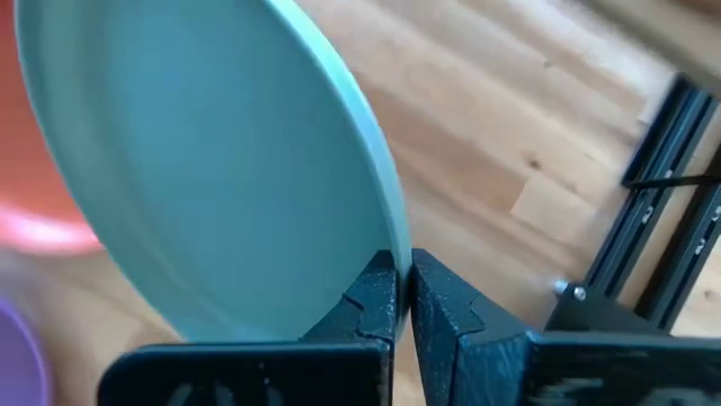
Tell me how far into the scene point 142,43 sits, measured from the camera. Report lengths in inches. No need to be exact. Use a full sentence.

From where the picture was taken, point 142,43 is about 5 inches away.

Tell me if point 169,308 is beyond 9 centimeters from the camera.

Yep

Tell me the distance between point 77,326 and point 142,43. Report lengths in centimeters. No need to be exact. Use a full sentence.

The 3D distance between point 77,326 and point 142,43 comes to 26 centimeters.

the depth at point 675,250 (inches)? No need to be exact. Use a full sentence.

From the lens, point 675,250 is about 13 inches away.

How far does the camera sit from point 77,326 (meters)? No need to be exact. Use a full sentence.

Looking through the camera, point 77,326 is about 0.28 meters away.

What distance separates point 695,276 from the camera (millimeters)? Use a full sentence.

The camera sees point 695,276 at a depth of 310 millimeters.

